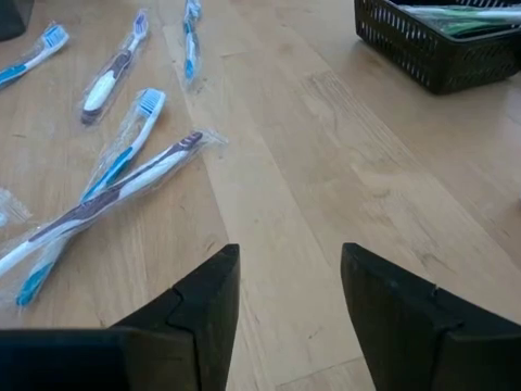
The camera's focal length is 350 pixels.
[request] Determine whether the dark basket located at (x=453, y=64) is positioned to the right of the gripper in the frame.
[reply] yes
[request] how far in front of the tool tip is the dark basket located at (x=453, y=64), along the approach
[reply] That'd be 0.182 metres.
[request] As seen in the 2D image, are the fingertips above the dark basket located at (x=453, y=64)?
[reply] No.
